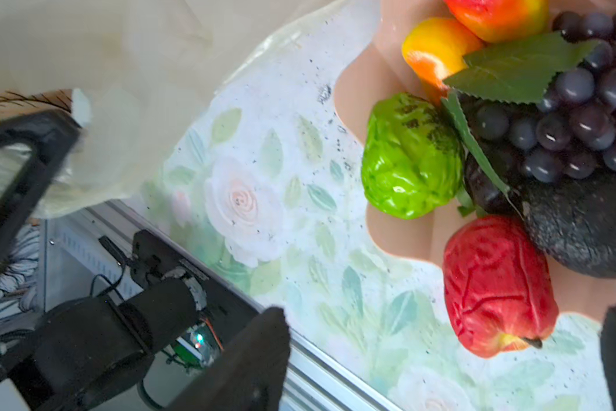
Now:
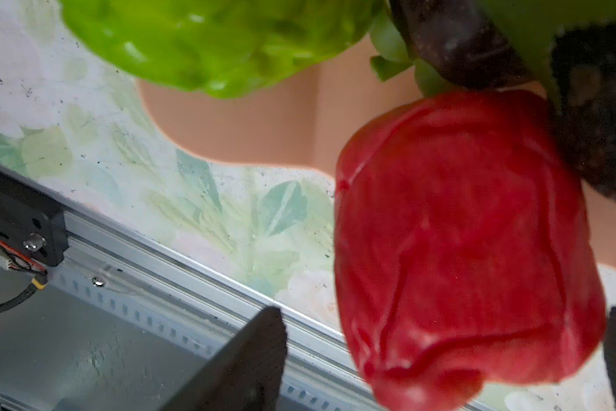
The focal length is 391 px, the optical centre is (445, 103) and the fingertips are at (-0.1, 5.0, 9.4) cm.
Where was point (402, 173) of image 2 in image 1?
[469, 242]
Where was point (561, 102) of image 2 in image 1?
[521, 215]
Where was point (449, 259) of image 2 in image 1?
[485, 269]
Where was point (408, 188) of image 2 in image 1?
[470, 247]
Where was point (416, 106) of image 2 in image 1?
[475, 221]
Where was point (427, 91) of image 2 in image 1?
[479, 216]
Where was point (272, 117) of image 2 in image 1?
[415, 234]
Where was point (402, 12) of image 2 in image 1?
[469, 186]
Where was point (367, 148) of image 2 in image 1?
[456, 237]
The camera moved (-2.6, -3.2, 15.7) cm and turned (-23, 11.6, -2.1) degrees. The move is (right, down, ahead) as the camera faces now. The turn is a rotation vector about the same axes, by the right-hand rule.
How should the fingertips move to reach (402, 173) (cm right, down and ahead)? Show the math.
Same point in image 1: (469, 242)
Lens distortion: small, but non-square pixels can throw off triangulation
Estimated depth ~ 7.7 cm
Right of the camera = (x - centre x) * depth / focal length = (402 - 445) * 7.7 / 391 = -0.8 cm
Down from the camera = (y - centre y) * depth / focal length = (173 - 103) * 7.7 / 391 = 1.4 cm
Offset = (right, down, depth) - fingertips = (-0.8, 1.4, 7.7) - (-0.1, 5.0, 9.4) = (-0.7, -3.6, -1.7) cm
Would closing now pinch that exact spot? no
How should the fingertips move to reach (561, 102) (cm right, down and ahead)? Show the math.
Same point in image 1: (521, 215)
Lens distortion: small
Without the rotation = (521, 215) rotated by (23, -11.6, 2.1) degrees = (438, 55)
Disparity in x = 438 - 561 = -123 px
Pixels from centre = 438 - 445 = -7 px
Depth = (focal length * move right - pixels from centre * move ahead) / disparity = (391 * (-2.6) - (-7) * 15.7) / (-123) = (-1016.6 - (-109.9)) / (-123) = -906.7 / (-123) = 7.4 cm
Right of the camera = (x - centre x) * depth / focal length = (561 - 445) * 7.4 / 391 = 2.2 cm
Down from the camera = (y - centre y) * depth / focal length = (102 - 103) * 7.4 / 391 = 0.0 cm
Offset = (right, down, depth) - fingertips = (2.2, 0.0, 7.4) - (-0.1, 5.0, 9.4) = (2.3, -5.0, -2.0) cm
Would closing now pinch that exact spot? no
